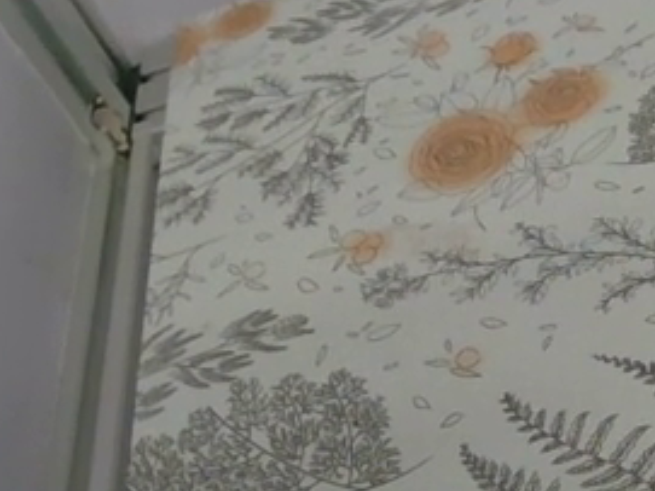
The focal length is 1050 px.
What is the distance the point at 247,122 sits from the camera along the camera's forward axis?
0.437 meters

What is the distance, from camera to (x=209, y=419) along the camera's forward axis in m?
0.336

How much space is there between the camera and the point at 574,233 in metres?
0.329

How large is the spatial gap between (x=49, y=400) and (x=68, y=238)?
0.088m

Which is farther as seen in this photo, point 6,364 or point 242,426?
point 6,364

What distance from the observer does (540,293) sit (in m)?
0.317

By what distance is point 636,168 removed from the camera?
13.25 inches

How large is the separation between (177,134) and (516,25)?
146 millimetres

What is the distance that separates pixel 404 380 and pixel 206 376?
70 millimetres

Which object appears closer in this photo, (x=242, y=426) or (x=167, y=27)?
(x=242, y=426)

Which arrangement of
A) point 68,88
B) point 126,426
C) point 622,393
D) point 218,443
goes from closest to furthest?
point 622,393 < point 218,443 < point 126,426 < point 68,88

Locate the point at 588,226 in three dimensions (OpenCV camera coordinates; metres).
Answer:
(0.084, -0.006, 0.328)

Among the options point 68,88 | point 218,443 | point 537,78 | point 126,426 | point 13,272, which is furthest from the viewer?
point 68,88

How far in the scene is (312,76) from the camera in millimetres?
441

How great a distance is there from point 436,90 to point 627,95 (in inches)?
3.01

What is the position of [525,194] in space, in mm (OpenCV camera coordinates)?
(67, -17, 348)

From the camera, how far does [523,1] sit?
0.423m

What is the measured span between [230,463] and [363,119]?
151 mm

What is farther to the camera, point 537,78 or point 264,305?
point 537,78

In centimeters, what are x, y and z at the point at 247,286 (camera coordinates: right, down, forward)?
(-2.6, 1.5, 37.0)

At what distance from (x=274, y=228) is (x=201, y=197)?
0.139 feet

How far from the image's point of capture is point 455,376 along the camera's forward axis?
309 millimetres

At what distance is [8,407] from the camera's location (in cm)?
39.9
